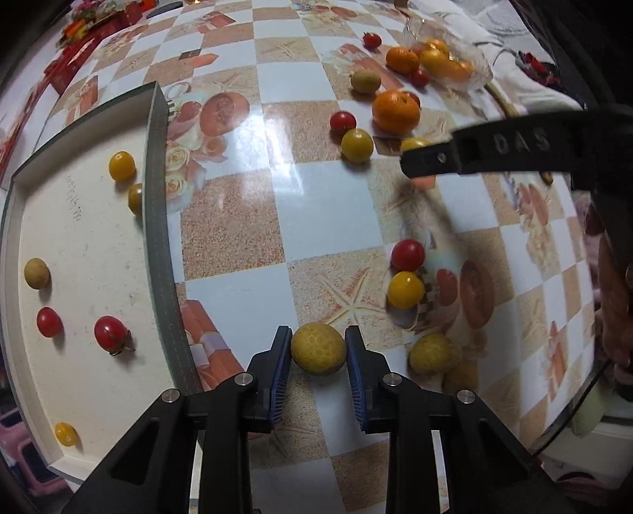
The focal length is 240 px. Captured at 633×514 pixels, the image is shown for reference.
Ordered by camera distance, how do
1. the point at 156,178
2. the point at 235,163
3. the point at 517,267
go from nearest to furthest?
the point at 156,178 → the point at 235,163 → the point at 517,267

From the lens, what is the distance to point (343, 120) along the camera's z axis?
0.150 meters

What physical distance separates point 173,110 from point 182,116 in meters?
0.016

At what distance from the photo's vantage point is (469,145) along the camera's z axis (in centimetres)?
7.1

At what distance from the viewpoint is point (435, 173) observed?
0.378 feet

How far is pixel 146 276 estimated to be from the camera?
125 millimetres

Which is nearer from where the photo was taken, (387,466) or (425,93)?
(387,466)

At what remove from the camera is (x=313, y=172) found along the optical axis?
0.156 m

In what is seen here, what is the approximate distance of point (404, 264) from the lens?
14.0cm

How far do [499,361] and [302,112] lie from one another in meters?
0.262

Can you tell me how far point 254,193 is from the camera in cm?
14.7

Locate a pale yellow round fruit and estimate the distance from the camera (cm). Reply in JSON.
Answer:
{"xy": [317, 348], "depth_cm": 10.0}

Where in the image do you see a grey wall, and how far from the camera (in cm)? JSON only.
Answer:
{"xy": [158, 206], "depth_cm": 12.4}

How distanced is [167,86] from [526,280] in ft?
1.303

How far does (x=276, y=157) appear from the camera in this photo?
153 mm

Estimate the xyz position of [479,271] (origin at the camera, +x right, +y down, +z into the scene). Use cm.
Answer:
(12.8, 0.1, 16.5)

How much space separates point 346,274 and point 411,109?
5.30 inches

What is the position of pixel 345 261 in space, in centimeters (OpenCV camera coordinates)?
(1.6, -0.5, 14.9)

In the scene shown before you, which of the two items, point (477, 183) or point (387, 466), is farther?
point (477, 183)
